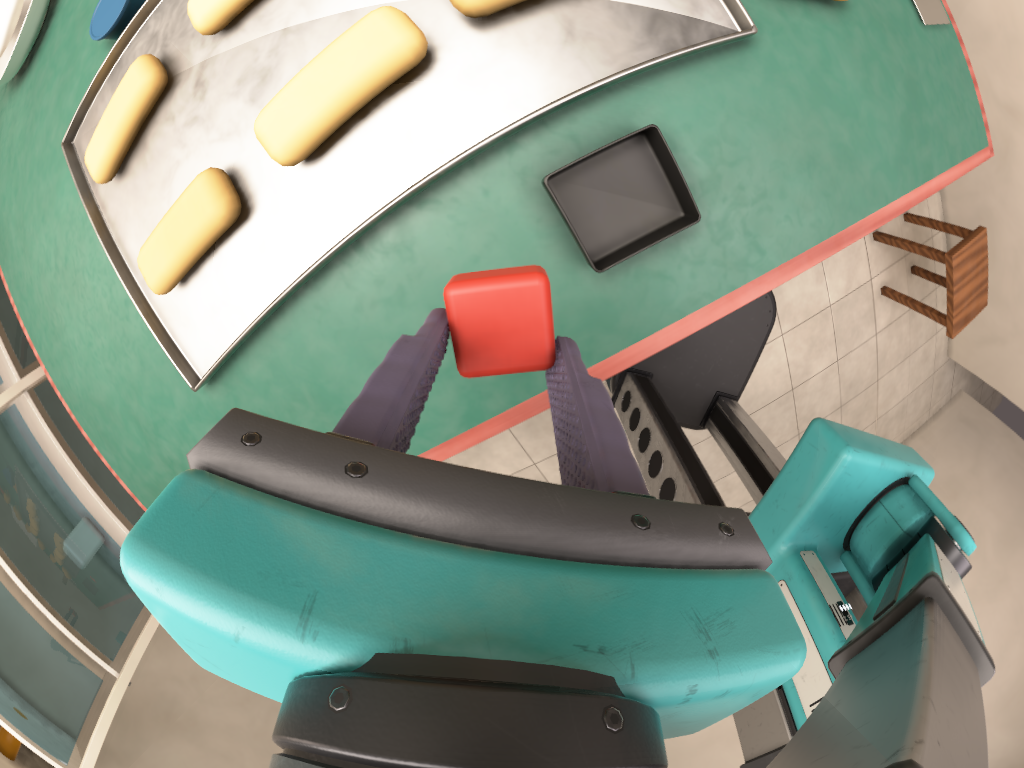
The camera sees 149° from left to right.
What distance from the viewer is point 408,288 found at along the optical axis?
0.459 meters

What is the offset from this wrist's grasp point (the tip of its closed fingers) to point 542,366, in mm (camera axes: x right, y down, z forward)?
(21, 13, -18)

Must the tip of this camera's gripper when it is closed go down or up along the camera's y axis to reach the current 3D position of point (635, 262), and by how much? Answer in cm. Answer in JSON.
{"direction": "up", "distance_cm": 12.5}

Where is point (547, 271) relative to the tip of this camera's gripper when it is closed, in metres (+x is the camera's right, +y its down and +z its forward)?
(0.048, -0.111, 0.242)

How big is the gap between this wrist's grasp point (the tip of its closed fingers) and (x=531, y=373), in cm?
30.6

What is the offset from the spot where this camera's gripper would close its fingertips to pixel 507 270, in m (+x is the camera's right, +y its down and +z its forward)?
(0.004, -0.032, -0.025)

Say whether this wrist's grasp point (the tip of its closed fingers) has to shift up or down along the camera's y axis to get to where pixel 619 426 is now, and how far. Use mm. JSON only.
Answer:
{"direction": "down", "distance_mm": 36}

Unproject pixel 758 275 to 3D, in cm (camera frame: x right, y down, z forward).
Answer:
(33.0, -14.5, 44.0)

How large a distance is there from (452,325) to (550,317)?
0.150 feet

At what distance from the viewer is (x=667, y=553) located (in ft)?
0.226

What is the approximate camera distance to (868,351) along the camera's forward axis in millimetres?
1374

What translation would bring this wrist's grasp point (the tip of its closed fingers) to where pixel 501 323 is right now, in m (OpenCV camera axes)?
(0.001, -0.006, -0.028)

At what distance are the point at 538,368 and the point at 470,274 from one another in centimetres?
5.6

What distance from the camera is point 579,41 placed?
1.024 feet

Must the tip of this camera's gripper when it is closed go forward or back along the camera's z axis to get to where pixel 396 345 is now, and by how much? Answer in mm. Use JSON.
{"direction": "back", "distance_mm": 62}

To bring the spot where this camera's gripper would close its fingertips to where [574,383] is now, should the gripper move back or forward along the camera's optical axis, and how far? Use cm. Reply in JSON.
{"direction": "back", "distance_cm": 5.1}

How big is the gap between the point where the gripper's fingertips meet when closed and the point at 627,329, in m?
0.317

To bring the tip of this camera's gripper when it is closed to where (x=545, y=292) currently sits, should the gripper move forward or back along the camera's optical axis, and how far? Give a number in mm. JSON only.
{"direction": "back", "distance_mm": 34}

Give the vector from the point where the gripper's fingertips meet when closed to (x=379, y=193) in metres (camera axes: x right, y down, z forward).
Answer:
(-0.146, -0.197, 0.190)

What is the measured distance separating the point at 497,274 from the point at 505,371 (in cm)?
4.7
